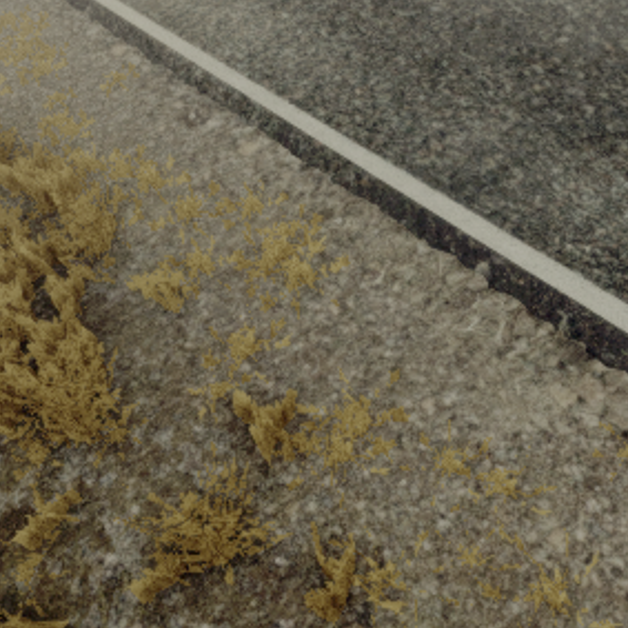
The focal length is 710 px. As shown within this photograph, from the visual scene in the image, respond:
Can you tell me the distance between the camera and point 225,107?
6.74 metres

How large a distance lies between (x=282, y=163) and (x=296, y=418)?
2.47 metres

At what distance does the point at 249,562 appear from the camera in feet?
13.5

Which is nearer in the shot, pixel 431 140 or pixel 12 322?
pixel 12 322

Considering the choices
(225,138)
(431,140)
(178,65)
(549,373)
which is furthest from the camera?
(178,65)

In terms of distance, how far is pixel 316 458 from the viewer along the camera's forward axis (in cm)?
439

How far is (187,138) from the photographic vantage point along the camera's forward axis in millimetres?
6606

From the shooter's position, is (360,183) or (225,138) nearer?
(360,183)

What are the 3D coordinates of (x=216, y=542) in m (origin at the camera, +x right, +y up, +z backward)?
(-0.50, -1.13, -3.90)

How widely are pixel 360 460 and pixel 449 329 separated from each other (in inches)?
41.0

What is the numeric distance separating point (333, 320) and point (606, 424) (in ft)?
5.94

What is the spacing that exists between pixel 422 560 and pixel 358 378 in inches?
45.3

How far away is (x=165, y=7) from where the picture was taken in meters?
8.04

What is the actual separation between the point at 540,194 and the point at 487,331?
1152 millimetres

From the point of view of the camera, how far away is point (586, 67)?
5.67 m

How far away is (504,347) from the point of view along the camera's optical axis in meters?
4.56

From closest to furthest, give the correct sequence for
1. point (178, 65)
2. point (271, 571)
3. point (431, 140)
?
1. point (271, 571)
2. point (431, 140)
3. point (178, 65)

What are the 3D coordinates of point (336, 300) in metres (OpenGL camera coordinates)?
(0.16, 0.12, -4.93)

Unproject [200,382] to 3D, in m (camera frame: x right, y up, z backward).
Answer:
(-0.75, -0.42, -4.88)

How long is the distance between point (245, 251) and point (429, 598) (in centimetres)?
278

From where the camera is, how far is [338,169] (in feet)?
18.9

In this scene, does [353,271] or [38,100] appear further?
[38,100]

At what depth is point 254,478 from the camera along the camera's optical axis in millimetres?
4396
